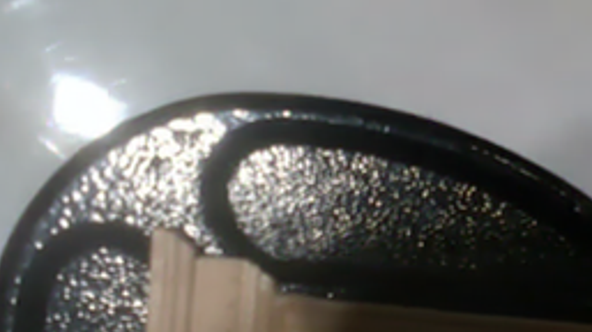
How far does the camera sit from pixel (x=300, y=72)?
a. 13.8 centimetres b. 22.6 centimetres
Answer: b. 22.6 centimetres
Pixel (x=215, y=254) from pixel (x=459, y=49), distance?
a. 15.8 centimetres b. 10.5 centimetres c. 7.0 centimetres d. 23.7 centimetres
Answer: c. 7.0 centimetres
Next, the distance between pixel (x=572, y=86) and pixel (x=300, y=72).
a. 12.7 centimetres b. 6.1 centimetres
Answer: b. 6.1 centimetres
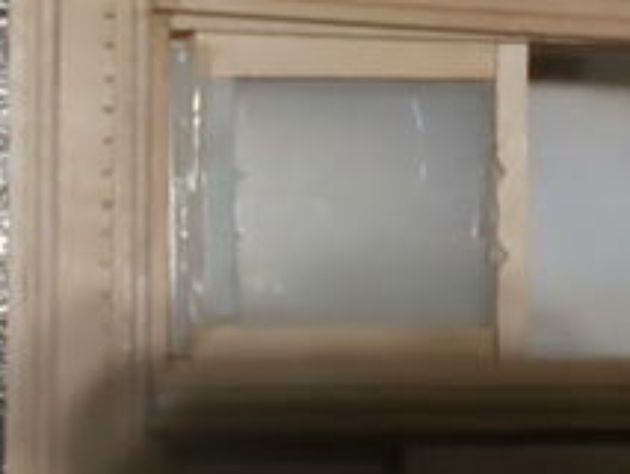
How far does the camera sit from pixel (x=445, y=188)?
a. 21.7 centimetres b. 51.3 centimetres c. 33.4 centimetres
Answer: a. 21.7 centimetres
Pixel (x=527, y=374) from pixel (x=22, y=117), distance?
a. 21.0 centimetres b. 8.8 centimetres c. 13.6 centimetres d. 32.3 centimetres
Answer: b. 8.8 centimetres
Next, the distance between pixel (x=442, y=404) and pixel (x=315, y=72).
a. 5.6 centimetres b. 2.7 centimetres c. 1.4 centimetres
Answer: a. 5.6 centimetres
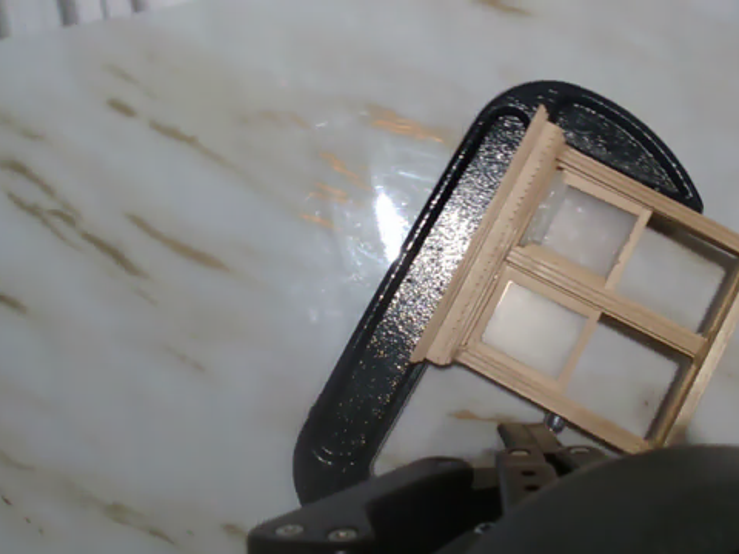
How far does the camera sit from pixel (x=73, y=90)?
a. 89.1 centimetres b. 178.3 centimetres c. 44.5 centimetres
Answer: c. 44.5 centimetres
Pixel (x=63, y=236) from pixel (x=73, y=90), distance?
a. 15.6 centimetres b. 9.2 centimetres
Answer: b. 9.2 centimetres
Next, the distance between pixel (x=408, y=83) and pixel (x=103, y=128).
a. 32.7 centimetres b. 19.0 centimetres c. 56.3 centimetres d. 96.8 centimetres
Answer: b. 19.0 centimetres
